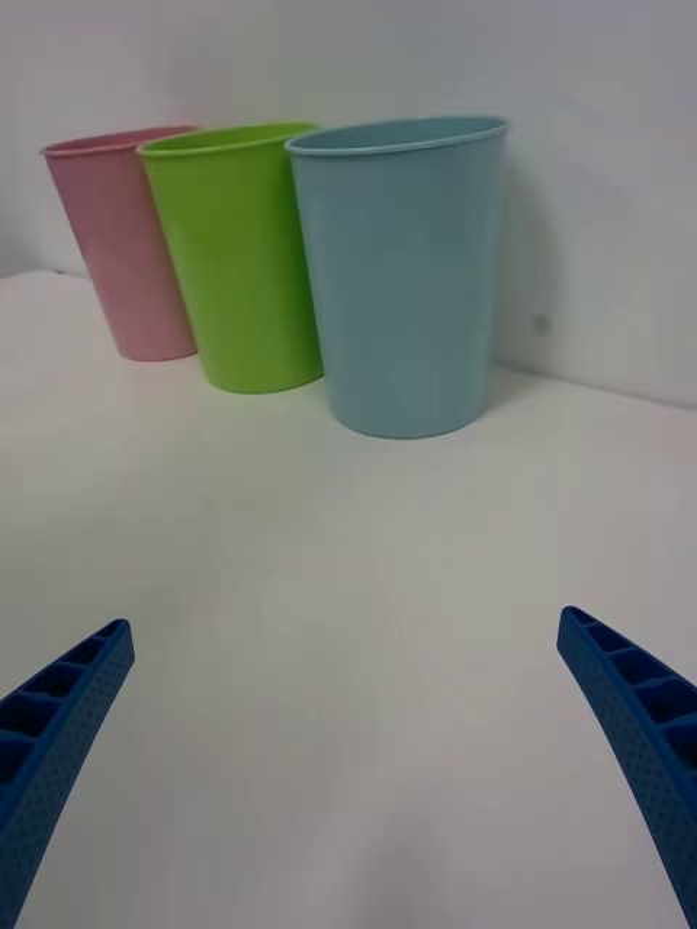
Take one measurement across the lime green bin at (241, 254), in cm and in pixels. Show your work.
Real span ≈ 26.7 cm
Opposite edges: (227, 130), (251, 393)
Span in pixels = √((251 − 227)² + (393 − 130)²) = 264 px
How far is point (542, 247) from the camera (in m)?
0.491
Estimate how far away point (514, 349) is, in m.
0.558
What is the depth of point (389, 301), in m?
0.417
